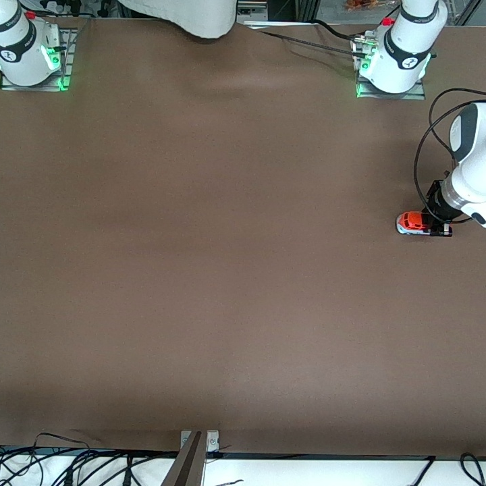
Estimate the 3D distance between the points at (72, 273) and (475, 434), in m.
0.988
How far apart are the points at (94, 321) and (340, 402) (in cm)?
59.3
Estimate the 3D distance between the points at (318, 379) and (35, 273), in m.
0.720
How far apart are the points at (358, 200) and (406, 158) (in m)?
0.183
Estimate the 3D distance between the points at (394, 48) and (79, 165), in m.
0.874
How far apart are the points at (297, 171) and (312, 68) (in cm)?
32.5
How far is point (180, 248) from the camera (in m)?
1.100
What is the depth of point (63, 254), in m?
1.096
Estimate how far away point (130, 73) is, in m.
1.267
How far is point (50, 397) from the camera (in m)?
0.985
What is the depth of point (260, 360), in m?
1.018
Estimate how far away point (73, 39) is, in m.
1.299
